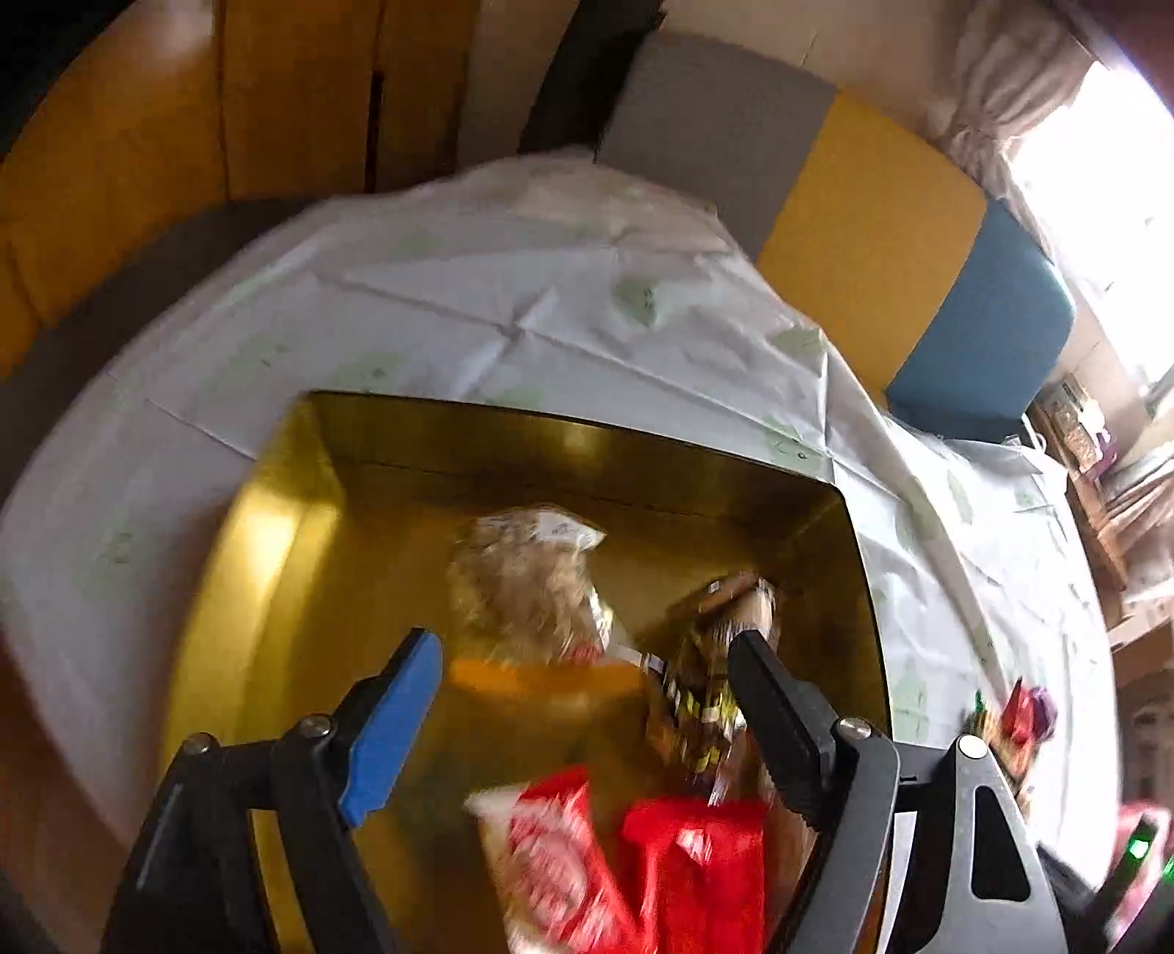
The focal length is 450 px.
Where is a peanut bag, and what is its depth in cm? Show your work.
Pixel: (529, 580)
Endpoints: (459, 612), (592, 576)
Size in the image = √((592 − 459)² + (612 − 576)²) = 138 px
True size ≈ 5.3 cm
Distance from the camera = focal length × true size ÷ size in the image = 450 × 5.3 ÷ 138 = 17.3 cm
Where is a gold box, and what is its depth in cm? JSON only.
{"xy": [243, 558], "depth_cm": 14.9}
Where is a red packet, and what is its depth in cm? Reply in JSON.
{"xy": [698, 874], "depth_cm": 12.9}
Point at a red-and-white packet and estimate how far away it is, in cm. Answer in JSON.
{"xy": [544, 859], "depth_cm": 12.5}
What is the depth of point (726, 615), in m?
0.171
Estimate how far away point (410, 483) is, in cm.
21.5
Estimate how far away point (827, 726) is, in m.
0.067
